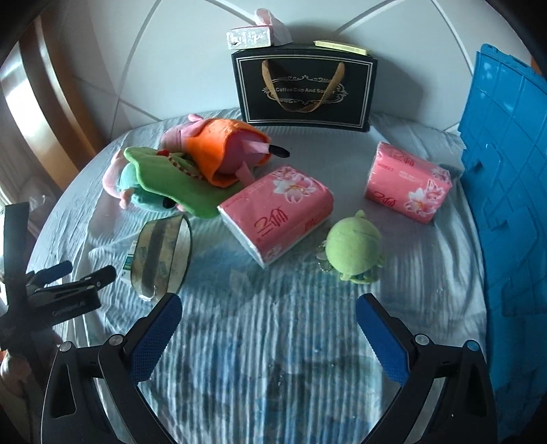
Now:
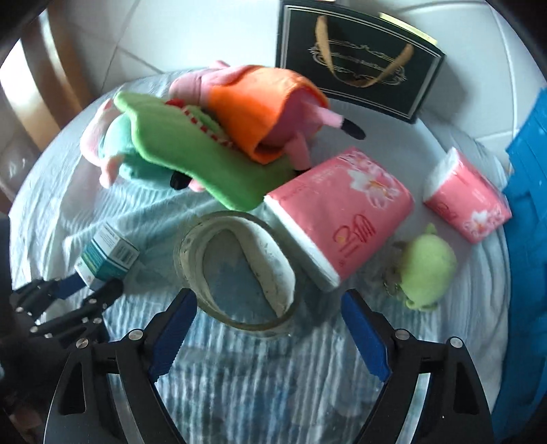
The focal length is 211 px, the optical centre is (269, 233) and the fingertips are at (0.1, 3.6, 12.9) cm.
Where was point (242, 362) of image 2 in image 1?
[204, 320]
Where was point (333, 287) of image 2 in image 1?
[261, 262]
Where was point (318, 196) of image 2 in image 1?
[248, 201]
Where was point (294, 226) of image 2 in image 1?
[231, 223]
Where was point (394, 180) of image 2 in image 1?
[313, 181]
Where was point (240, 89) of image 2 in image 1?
[201, 139]
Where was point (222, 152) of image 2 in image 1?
[193, 182]
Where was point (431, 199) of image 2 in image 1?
[367, 191]
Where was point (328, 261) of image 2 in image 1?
[248, 240]
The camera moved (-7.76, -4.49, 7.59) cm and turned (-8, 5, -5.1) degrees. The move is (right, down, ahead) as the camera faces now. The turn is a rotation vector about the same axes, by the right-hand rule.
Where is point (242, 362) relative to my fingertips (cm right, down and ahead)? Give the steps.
In image 1: (204, 320)
Lens distortion: too large to triangulate
Depth ≈ 14.8 cm
Right of the camera ≈ -2.2 cm
Down from the camera ≈ 10.6 cm
From the fingertips = (right, down, depth) − fingertips = (-2.2, 10.6, 14.8) − (0.1, 3.6, 12.9) = (-2.3, 7.0, 1.9) cm
If I closed now, would that point be between the fingertips? no
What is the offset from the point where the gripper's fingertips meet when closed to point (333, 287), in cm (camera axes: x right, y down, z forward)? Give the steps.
In image 1: (261, 262)
Lens distortion: small
Corrected for the turn = (261, 262) rotated by (8, -5, 5.1) degrees = (241, 231)
Shift in x = 241 − 333 = -92 px
Pixels from centre = 241 − 269 = -28 px
Depth = (focal length × move right − pixels from centre × move ahead) ÷ shift = (211 × (-7.76) − (-28) × 7.59) ÷ (-92) = (-1637.36 − (-212.52)) ÷ (-92) = -1424.84 ÷ (-92) = 15.5 cm
Right of the camera ≈ 5.0 cm
Down from the camera ≈ 4.2 cm
From the fingertips = (right, down, depth) − fingertips = (5.0, 4.2, 15.5) − (0.1, 3.6, 12.9) = (4.9, 0.6, 2.6) cm
If I closed now, would that point be between the fingertips? no
